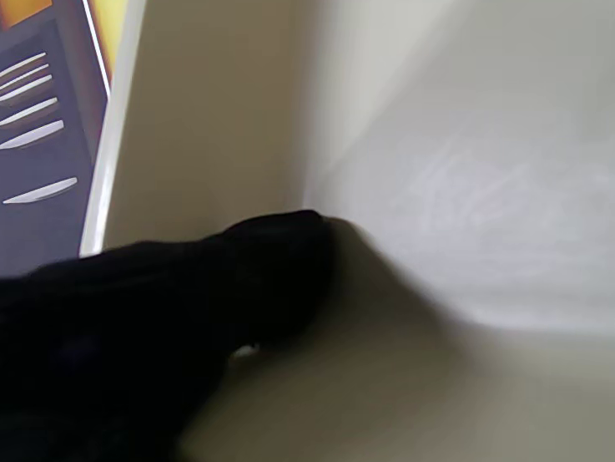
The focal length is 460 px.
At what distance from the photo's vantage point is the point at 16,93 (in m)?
0.422

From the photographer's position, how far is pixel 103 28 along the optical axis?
0.407m

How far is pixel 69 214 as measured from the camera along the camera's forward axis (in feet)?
1.314

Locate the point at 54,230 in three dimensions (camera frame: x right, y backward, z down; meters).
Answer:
(-0.238, -0.401, -0.001)

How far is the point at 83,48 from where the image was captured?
412 millimetres

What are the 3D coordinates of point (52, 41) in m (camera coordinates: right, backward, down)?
(-0.252, -0.420, -0.188)

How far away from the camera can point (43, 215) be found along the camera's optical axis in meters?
0.405

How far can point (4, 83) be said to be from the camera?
425 mm

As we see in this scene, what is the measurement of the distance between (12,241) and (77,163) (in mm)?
101

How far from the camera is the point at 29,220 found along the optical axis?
0.407 metres

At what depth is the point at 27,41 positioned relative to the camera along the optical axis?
0.424 m

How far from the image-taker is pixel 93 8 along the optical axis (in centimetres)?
41.0

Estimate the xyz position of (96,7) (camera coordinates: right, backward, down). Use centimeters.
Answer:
(-20.1, -40.9, -21.3)
